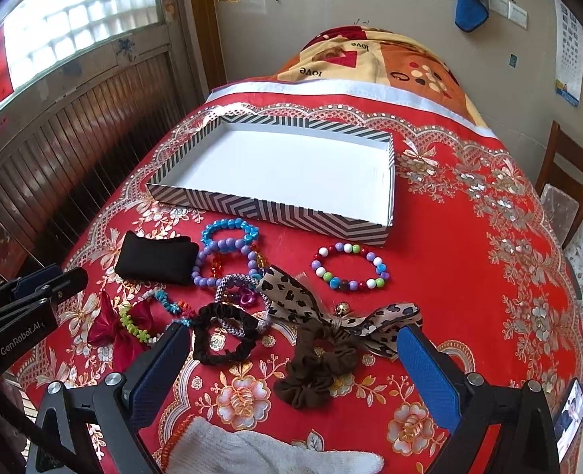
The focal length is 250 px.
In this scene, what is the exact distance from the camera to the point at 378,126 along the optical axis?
417 millimetres

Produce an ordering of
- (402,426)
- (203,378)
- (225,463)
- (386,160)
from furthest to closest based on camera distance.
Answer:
(386,160) → (203,378) → (402,426) → (225,463)

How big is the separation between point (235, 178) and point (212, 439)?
324 mm

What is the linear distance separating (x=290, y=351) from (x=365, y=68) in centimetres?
59.6

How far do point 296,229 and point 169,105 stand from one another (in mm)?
634

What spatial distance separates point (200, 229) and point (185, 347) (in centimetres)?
21.5

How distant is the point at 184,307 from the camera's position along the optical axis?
0.722 ft

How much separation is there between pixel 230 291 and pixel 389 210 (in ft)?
0.626

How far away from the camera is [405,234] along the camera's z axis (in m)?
0.274

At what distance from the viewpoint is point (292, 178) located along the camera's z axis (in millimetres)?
342

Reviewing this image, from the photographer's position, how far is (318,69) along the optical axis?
0.488 m

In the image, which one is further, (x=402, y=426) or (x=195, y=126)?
(x=195, y=126)

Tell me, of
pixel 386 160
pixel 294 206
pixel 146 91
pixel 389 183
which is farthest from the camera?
pixel 146 91

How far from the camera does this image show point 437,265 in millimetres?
244

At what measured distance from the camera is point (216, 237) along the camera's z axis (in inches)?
11.04

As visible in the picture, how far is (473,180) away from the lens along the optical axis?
0.348 m

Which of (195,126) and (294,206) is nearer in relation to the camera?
(294,206)

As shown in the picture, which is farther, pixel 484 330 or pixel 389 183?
pixel 389 183

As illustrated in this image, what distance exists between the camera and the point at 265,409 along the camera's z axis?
0.538 feet

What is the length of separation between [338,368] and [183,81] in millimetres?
855

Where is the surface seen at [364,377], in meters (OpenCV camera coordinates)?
(0.062, 0.117, 0.178)

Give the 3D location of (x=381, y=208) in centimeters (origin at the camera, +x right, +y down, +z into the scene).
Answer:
(11.4, -3.7, 29.7)

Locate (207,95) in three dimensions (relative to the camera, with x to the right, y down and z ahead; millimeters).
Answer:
(-298, -515, 746)
